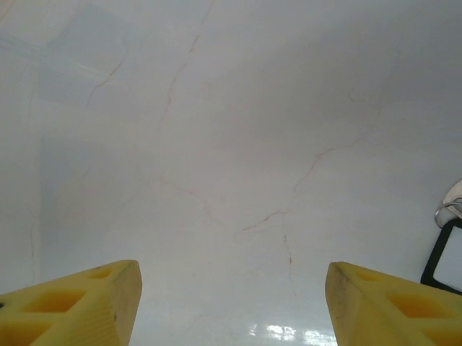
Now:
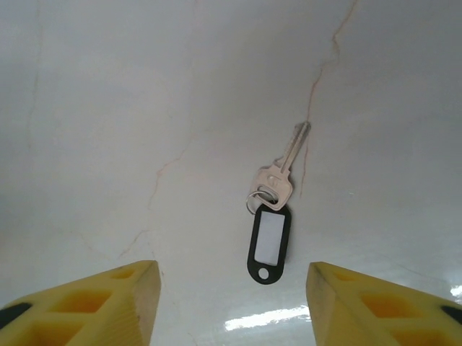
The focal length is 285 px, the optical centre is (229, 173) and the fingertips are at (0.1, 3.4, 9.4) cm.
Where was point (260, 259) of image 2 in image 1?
[439, 280]
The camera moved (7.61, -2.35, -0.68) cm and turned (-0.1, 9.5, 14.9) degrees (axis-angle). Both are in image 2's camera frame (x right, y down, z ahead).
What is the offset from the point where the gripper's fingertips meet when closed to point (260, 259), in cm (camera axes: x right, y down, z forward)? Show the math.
Same point in image 1: (439, 280)
Lens distortion: small
With the camera's turn undone = (439, 280) rotated by (0.1, -9.5, -14.9) degrees = (391, 223)
Shift in x = 391 - 260 = 131 px
Pixels from centre = 391 - 229 = 162 px
Depth = (focal length × move right - pixels from centre × move ahead) / shift = (285 × 7.61 - 162 × (-0.68)) / 131 = (2168.85 - (-110.16)) / 131 = 2279.01 / 131 = 17.4 cm
Right of the camera = (x - centre x) × depth / focal length = (260 - 229) × 17.4 / 285 = 1.9 cm
Down from the camera = (y - centre y) × depth / focal length = (259 - 173) × 17.4 / 285 = 5.3 cm
Offset = (right, down, depth) - fingertips = (1.9, 5.3, 17.4) - (0.1, 3.4, 9.4) = (1.8, 1.9, 8.0) cm
Between the fingers? no
